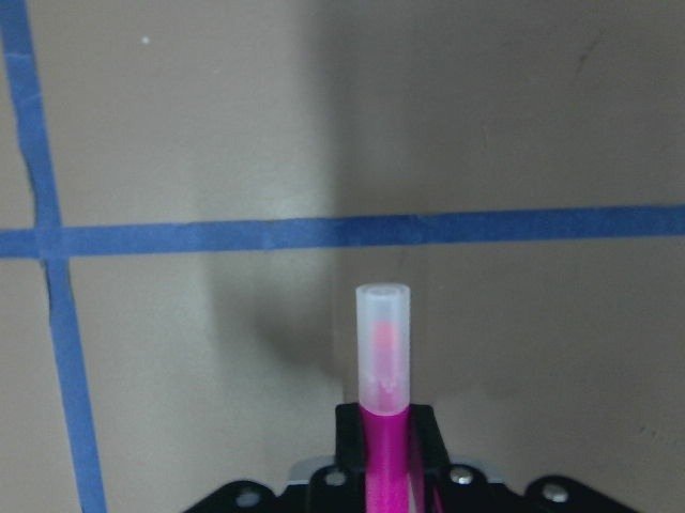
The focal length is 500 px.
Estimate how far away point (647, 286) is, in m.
0.164
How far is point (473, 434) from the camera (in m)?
0.176
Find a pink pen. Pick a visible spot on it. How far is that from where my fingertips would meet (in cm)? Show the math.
Where the fingertips would meet: at (383, 436), depth ≈ 16.0 cm
Pink pen: at (381, 301), depth ≈ 14.2 cm
Forward = object depth - fingertip depth = 14.2 - 16.0 = -1.8 cm
Right of the fingertips ≈ -0.2 cm
Down from the fingertips ≈ -4.5 cm
Distance = √(forward² + right² + down²) = √((-1.8)² + (-0.2)² + (-4.5)²) = 4.9 cm
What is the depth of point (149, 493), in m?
0.183
